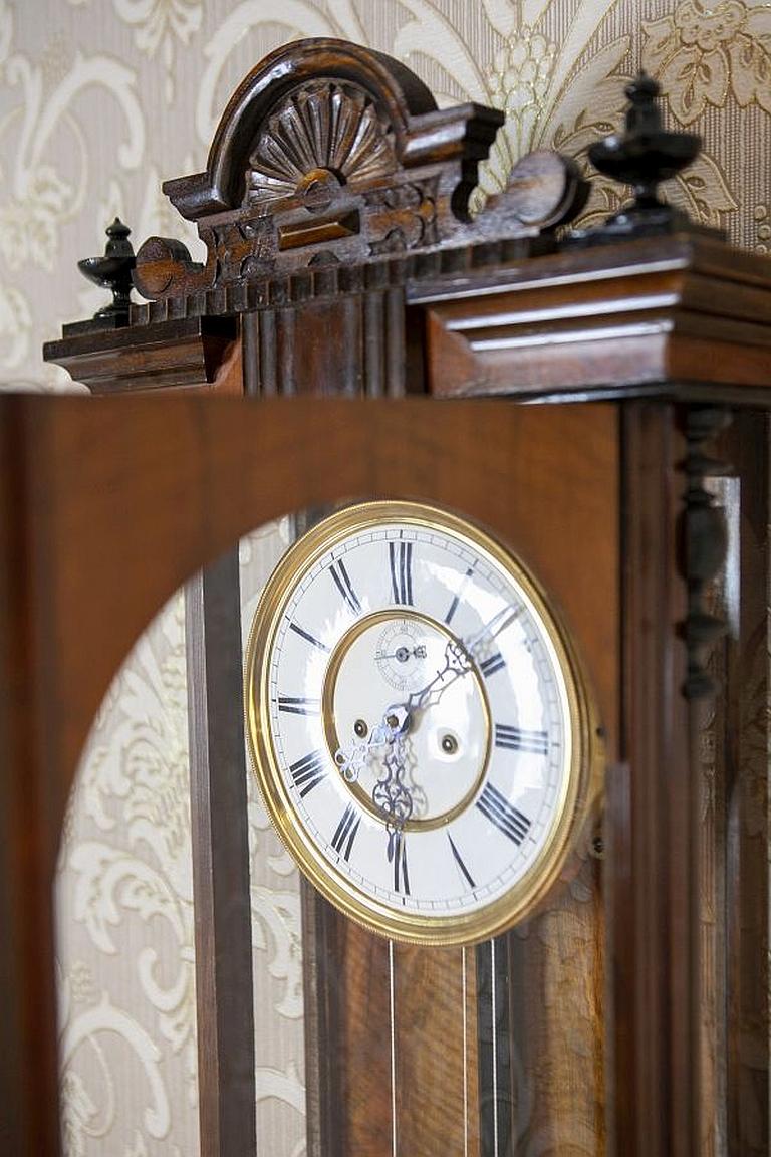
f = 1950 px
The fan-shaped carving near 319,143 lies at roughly 92 centimetres from the camera.
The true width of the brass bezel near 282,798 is 22 centimetres.
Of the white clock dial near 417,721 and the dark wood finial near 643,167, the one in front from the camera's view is the dark wood finial.
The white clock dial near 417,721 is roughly 16 centimetres across.
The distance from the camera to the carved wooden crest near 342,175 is 91 centimetres.
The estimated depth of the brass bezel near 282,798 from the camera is 102 centimetres.
